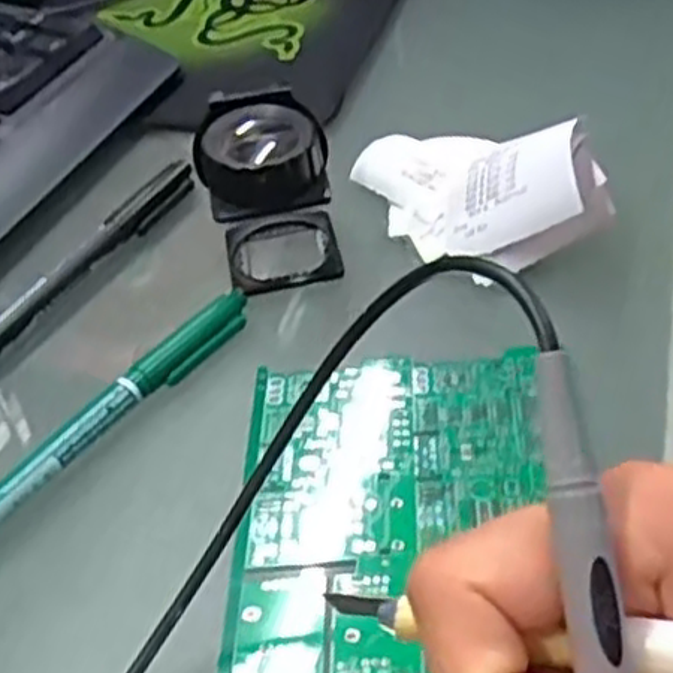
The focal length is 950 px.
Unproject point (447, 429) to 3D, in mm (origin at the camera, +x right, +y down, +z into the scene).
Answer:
(34, 28, 288)

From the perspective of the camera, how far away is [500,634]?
15.8 centimetres

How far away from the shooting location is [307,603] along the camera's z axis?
0.25 metres

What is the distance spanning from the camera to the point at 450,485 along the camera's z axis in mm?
272

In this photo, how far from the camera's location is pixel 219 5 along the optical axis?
53.5cm

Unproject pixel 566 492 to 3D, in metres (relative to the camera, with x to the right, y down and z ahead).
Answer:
(0.039, 0.026, 0.157)

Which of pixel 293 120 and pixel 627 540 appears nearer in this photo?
pixel 627 540

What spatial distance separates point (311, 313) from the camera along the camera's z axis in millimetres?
340

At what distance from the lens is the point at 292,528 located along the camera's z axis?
0.879 ft

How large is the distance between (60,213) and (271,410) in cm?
13.7

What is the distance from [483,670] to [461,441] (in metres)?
0.13

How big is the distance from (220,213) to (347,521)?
0.391 ft

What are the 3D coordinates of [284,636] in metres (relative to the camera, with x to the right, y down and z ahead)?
(-0.012, 0.075, 0.242)

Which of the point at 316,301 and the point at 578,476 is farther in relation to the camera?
the point at 316,301

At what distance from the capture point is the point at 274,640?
0.24 m

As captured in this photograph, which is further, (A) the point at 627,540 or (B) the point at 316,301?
(B) the point at 316,301

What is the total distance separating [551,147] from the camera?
32.7 centimetres

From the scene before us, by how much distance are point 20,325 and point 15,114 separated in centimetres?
12.1

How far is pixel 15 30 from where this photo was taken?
1.501 ft

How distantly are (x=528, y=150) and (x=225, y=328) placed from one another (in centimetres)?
12.4

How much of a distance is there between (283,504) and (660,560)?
0.13 meters
